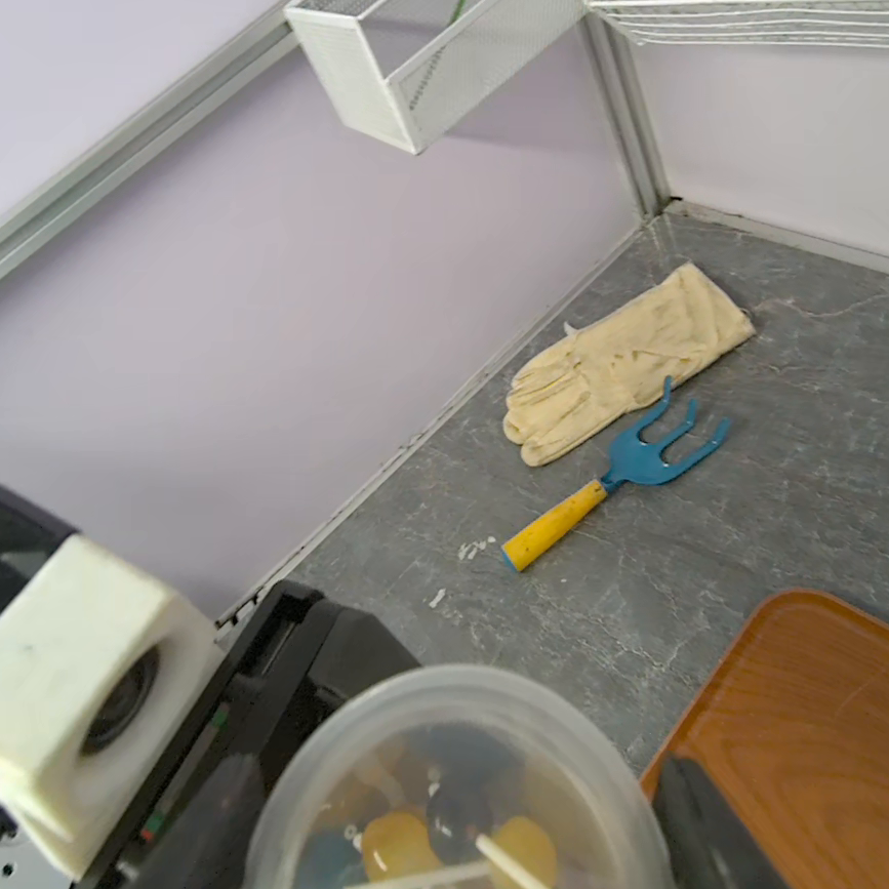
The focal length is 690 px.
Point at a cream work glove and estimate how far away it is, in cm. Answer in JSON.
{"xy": [620, 371], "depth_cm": 67.0}
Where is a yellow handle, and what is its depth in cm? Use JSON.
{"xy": [559, 526], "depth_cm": 58.8}
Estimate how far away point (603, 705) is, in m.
0.491
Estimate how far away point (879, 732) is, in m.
0.405
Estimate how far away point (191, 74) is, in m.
0.554
